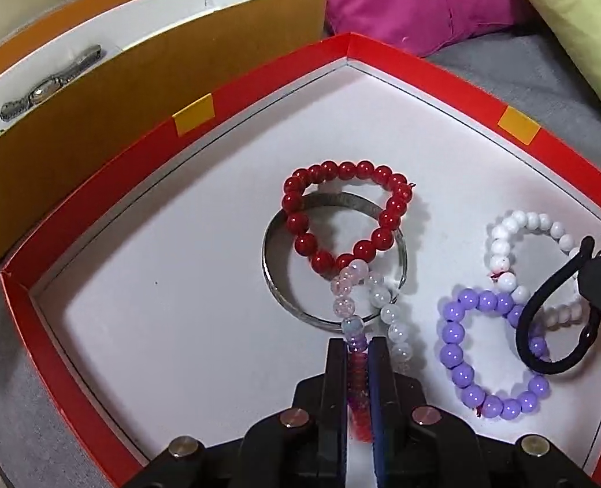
Input: The orange box seen at <133, 75> closer than 110 millimetres to the lens?
Output: no
Input: If you stretched a string from the red-rimmed white tray seen at <458, 97> straight to the orange box seen at <133, 75>, how long would it be? I need it in mm. Spell it out.
Output: one hundred ninety-eight millimetres
Input: Find the depth of the red-rimmed white tray seen at <458, 97>. I need it in mm. Spell it out.
Output: two hundred one millimetres
Input: Is the spot at pixel <596, 274> nearer to the camera than the spot at pixel <334, 416>, or the other way round?
Output: the spot at pixel <334, 416>
Input: Less than 70 millimetres from the camera: is that where the spot at pixel <118, 383> is?
Output: no
Input: In this picture, how far from the camera is the spot at pixel <378, 240>? I need it in mm. Spell it out.
Output: one hundred forty-two millimetres
Input: Does the spot at pixel <361, 294> lie farther from the camera than the spot at pixel <412, 209>?
Output: no
Input: Could you work out the distance between the spot at pixel <412, 209> and the spot at pixel <118, 383>? I need it in mm. Spell it out.
Output: one hundred fifty-five millimetres
